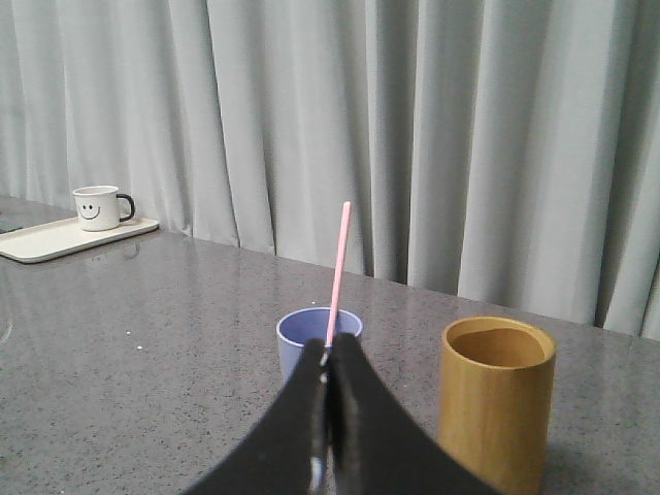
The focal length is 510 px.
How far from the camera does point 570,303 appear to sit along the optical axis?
0.690 meters

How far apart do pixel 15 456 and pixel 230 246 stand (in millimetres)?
612

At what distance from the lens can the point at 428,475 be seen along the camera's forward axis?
6.3 cm

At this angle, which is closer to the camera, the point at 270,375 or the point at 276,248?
the point at 270,375

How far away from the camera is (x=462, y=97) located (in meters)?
0.747

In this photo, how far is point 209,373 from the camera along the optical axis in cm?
58.1

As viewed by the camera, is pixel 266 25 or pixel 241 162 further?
pixel 241 162

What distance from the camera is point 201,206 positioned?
3.480 feet

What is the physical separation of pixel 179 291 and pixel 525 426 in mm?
589

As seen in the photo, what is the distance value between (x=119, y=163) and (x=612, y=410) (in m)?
1.115

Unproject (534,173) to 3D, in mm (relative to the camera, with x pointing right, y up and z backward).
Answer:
(286, 85, -704)

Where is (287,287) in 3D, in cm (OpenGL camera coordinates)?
(-6.4, -8.4, -82.6)

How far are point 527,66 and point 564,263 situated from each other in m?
0.266

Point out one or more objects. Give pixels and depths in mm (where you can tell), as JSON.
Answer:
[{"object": "white smiley mug", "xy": [98, 206], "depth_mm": 1137}, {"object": "blue cup", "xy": [299, 335]}, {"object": "pale tray", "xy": [62, 239], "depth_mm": 1089}, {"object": "chopstick", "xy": [338, 268]}]

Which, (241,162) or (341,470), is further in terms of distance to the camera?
(241,162)

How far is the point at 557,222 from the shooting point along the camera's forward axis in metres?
0.683

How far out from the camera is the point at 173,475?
43.0 centimetres

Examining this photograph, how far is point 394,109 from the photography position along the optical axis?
787mm
